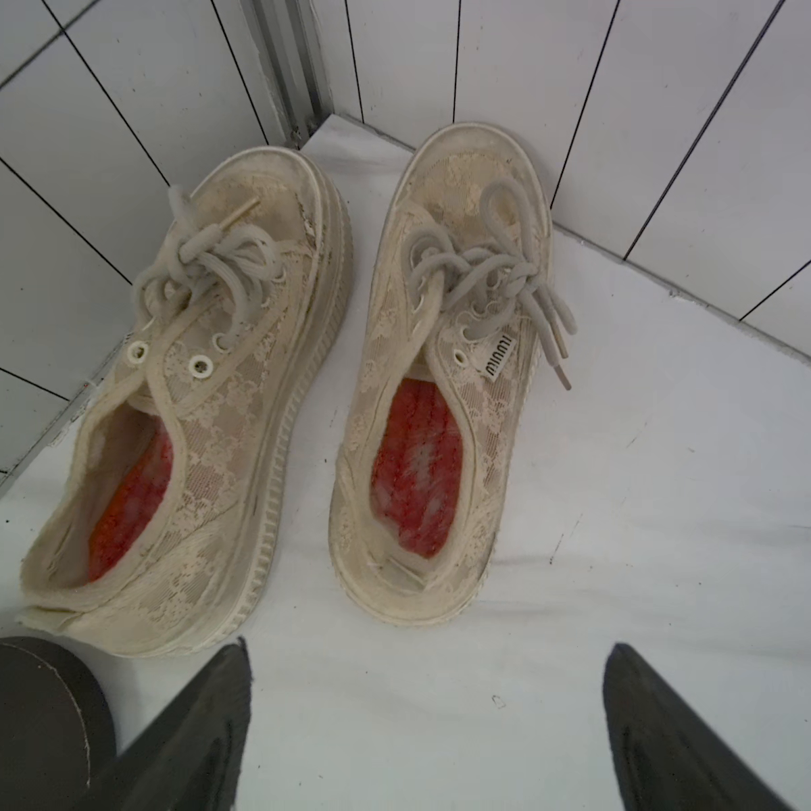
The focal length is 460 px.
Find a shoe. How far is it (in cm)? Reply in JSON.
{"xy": [468, 308], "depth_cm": 19.4}
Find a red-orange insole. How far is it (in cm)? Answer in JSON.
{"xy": [418, 460], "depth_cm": 19.7}
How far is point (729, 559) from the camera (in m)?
0.22
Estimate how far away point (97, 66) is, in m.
0.24
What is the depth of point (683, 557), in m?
0.22
